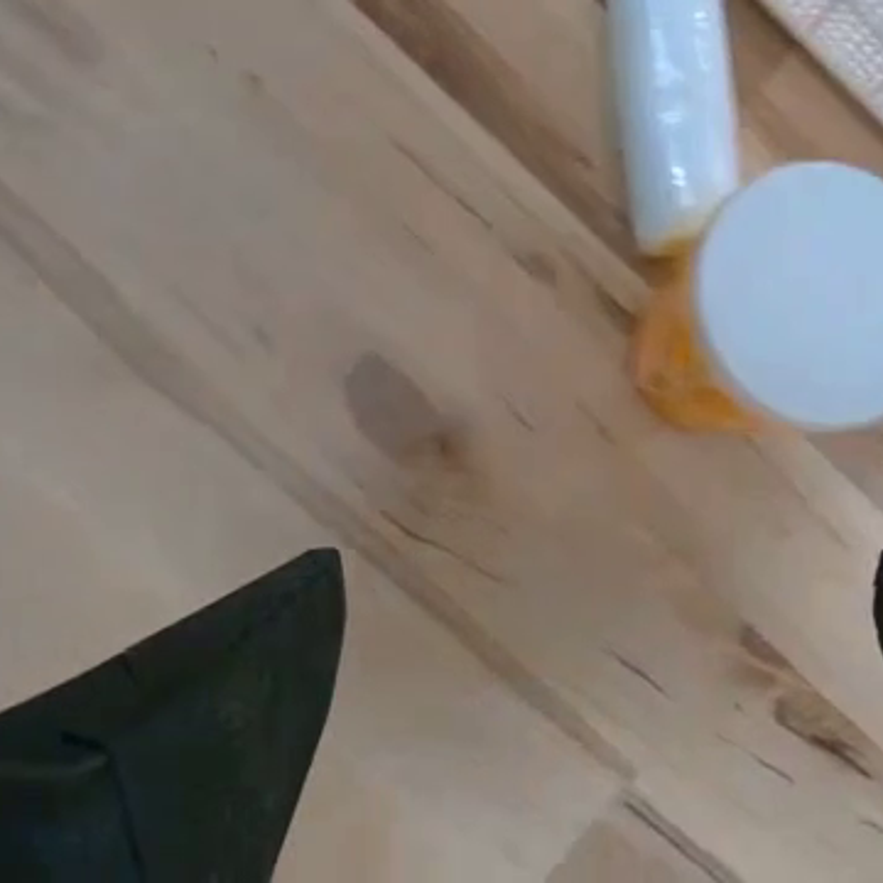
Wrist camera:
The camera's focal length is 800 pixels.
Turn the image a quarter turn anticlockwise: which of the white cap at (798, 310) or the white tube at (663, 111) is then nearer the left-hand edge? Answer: The white tube.
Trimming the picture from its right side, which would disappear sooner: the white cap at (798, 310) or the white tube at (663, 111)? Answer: The white cap.
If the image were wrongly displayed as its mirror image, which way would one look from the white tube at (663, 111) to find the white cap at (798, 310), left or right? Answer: Left.
